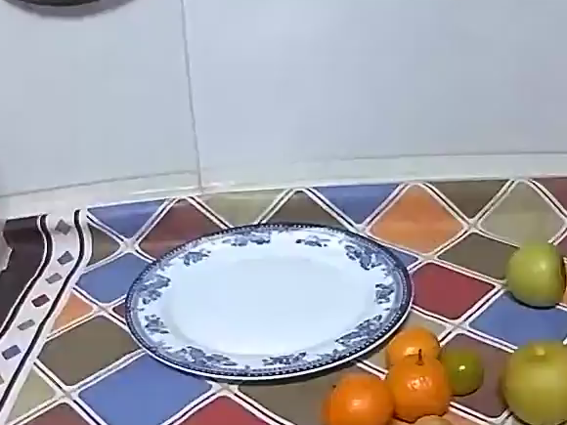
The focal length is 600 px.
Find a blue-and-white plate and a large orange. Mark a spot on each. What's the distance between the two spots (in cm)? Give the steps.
Blue-and-white plate: pixel (258, 301), depth: about 46.3 cm
Large orange: pixel (356, 416), depth: about 31.7 cm
Gap in the image plane: about 8.9 cm
Depth gap = 46.3 - 31.7 = 14.6 cm
Distance = sqrt(gap in the image plane^2 + depth gap^2) = sqrt(8.9^2 + 14.6^2) = 17.1 cm
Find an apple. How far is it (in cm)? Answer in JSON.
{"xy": [541, 385], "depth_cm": 31.6}
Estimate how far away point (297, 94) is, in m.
0.531
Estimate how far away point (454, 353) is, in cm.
36.8
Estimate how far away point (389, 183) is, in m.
0.558
